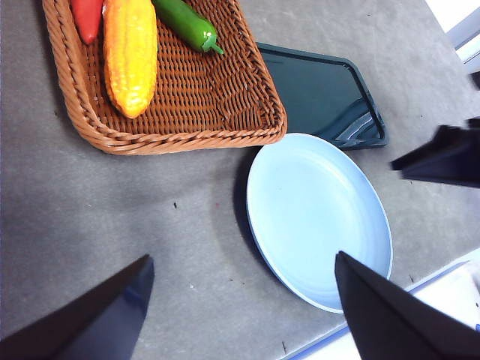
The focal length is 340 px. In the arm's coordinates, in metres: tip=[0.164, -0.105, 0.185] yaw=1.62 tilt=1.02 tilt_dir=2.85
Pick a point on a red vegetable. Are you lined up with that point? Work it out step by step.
Red vegetable: at (91, 14)
Going straight down, the gripper lands at: (135, 334)
Gap right in the picture ~ -0.094 m
Gap up in the picture ~ 0.251 m
Picture right, in the arm's axes = (cos(yaw), sin(yaw)) = (cos(1.62), sin(1.62)) = (-0.049, 0.999)
Picture up, in the arm's axes = (-sin(yaw), cos(yaw)) = (-0.999, -0.049)
Move = gap right * picture right + gap up * picture up = -0.094 * (-0.049, 0.999) + 0.251 * (-0.999, -0.049) = (-0.246, -0.106) m
New position = tip + move = (0.164, -0.105) + (-0.246, -0.106) = (-0.082, -0.211) m
Distance to move = sqrt((-0.246)**2 + (-0.106)**2) = 0.268 m
Lined up (within 0.02 m)? 0.268 >= 0.02, so no
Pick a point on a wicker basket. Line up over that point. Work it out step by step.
Wicker basket: at (214, 100)
Going straight down, the gripper lands at: (135, 334)
Gap right in the picture ~ 0.041 m
Gap up in the picture ~ 0.237 m
Picture right, in the arm's axes = (cos(yaw), sin(yaw)) = (cos(1.62), sin(1.62)) = (-0.049, 0.999)
Picture up, in the arm's axes = (-sin(yaw), cos(yaw)) = (-0.999, -0.049)
Move = gap right * picture right + gap up * picture up = 0.041 * (-0.049, 0.999) + 0.237 * (-0.999, -0.049) = (-0.239, 0.029) m
New position = tip + move = (0.164, -0.105) + (-0.239, 0.029) = (-0.075, -0.076) m
Distance to move = sqrt((-0.239)**2 + 0.029**2) = 0.241 m
Lined up already (within 0.02 m)? 0.241 >= 0.02, so no
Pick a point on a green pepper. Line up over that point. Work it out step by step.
Green pepper: at (196, 30)
Going straight down, the gripper lands at: (135, 334)
Gap right in the picture ~ 0.001 m
Gap up in the picture ~ 0.286 m
Picture right, in the arm's axes = (cos(yaw), sin(yaw)) = (cos(1.62), sin(1.62)) = (-0.049, 0.999)
Picture up, in the arm's axes = (-sin(yaw), cos(yaw)) = (-0.999, -0.049)
Move = gap right * picture right + gap up * picture up = 0.001 * (-0.049, 0.999) + 0.286 * (-0.999, -0.049) = (-0.286, -0.013) m
New position = tip + move = (0.164, -0.105) + (-0.286, -0.013) = (-0.122, -0.118) m
Distance to move = sqrt((-0.286)**2 + (-0.013)**2) = 0.286 m
Lined up already (within 0.02 m)? 0.286 >= 0.02, so no
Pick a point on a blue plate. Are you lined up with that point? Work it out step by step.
Blue plate: at (313, 205)
Going straight down, the gripper lands at: (135, 334)
Gap right in the picture ~ 0.182 m
Gap up in the picture ~ 0.149 m
Picture right, in the arm's axes = (cos(yaw), sin(yaw)) = (cos(1.62), sin(1.62)) = (-0.049, 0.999)
Picture up, in the arm's axes = (-sin(yaw), cos(yaw)) = (-0.999, -0.049)
Move = gap right * picture right + gap up * picture up = 0.182 * (-0.049, 0.999) + 0.149 * (-0.999, -0.049) = (-0.158, 0.175) m
New position = tip + move = (0.164, -0.105) + (-0.158, 0.175) = (0.006, 0.070) m
Distance to move = sqrt((-0.158)**2 + 0.175**2) = 0.236 m
Lined up (within 0.02 m)? 0.236 >= 0.02, so no
